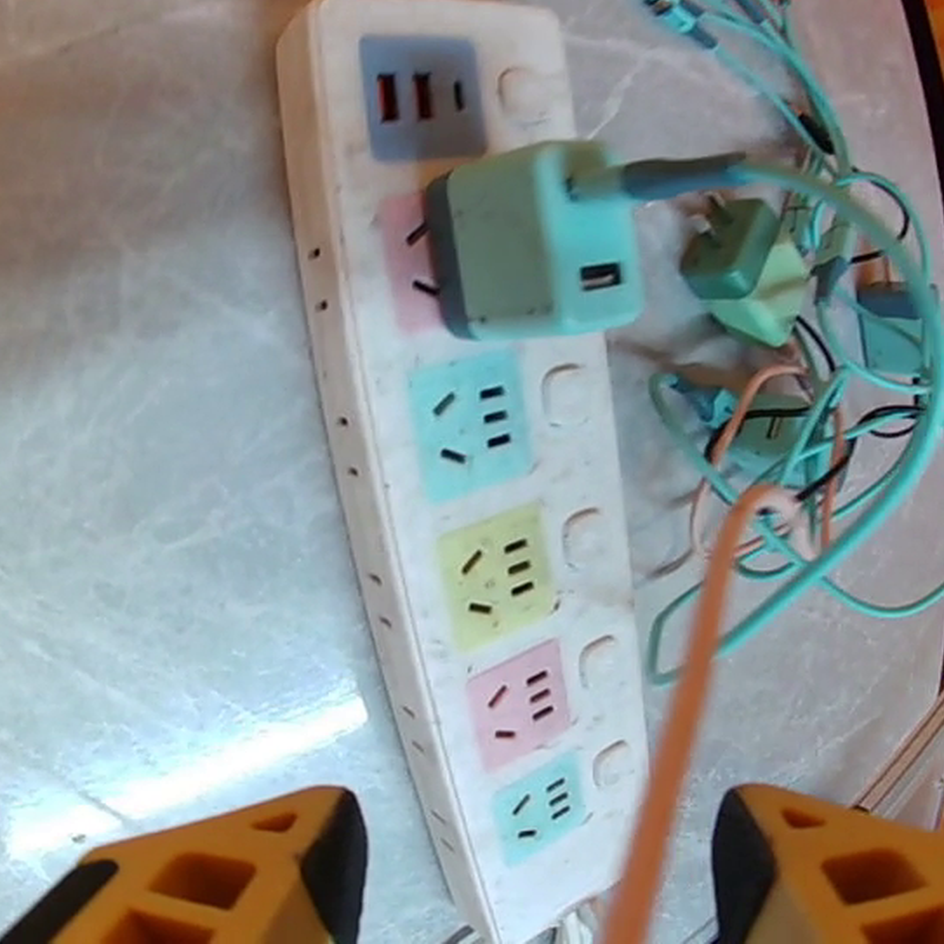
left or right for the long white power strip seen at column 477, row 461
left
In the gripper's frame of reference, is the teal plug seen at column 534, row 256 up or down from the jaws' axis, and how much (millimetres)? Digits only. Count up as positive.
53
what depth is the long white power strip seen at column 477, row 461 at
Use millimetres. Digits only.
186
